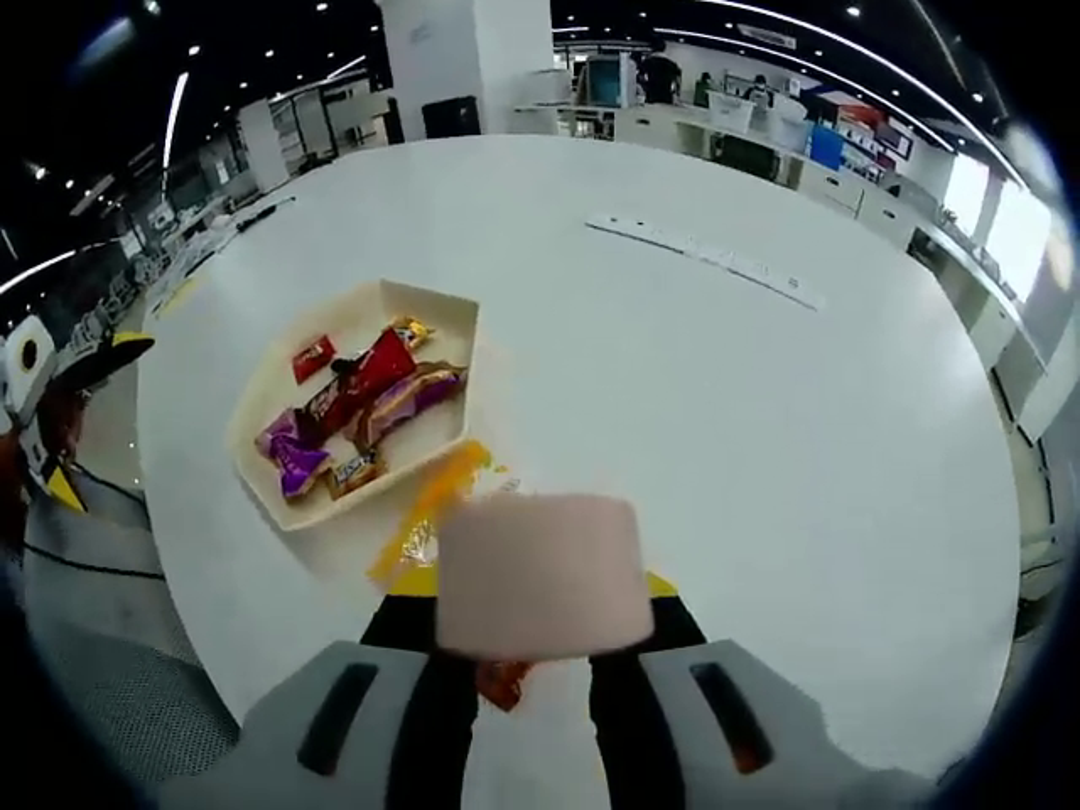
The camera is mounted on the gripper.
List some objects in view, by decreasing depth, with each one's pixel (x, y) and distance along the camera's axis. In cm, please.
1. white power strip: [790, 287], 30.8 cm
2. white tray: [355, 319], 28.5 cm
3. yellow candy wrapper: [410, 329], 26.3 cm
4. red candy wrapper: [316, 356], 25.4 cm
5. red candy wrapper: [388, 360], 22.0 cm
6. purple candy wrapper: [432, 383], 21.8 cm
7. purple candy wrapper: [299, 466], 18.9 cm
8. yellow candy wrapper: [414, 544], 16.2 cm
9. red candy wrapper: [500, 682], 12.5 cm

